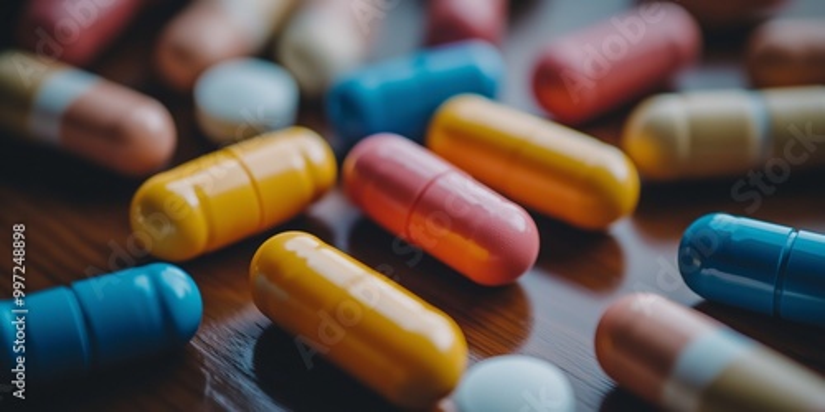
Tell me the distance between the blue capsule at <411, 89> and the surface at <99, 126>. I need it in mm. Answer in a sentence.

The straight-line distance between the blue capsule at <411, 89> and the surface at <99, 126> is 30 mm.

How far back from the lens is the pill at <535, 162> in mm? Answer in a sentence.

In this image, the depth of the pill at <535, 162> is roughly 146 mm.

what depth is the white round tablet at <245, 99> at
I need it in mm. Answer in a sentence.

By my estimate, the white round tablet at <245, 99> is 155 mm from the camera.

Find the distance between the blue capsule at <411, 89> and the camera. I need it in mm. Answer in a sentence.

By my estimate, the blue capsule at <411, 89> is 156 mm from the camera.

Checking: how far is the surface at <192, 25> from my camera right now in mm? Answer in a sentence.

The distance from the camera to the surface at <192, 25> comes out to 164 mm.

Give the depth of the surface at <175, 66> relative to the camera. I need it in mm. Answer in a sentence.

The distance from the camera to the surface at <175, 66> is 163 mm.

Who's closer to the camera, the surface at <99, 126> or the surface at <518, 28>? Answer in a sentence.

The surface at <99, 126> and the surface at <518, 28> differ in depth, and the closer of them is the surface at <99, 126>.

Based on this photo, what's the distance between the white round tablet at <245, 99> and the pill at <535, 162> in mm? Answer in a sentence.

Taking depth into account, the white round tablet at <245, 99> and the pill at <535, 162> are 30 mm apart.

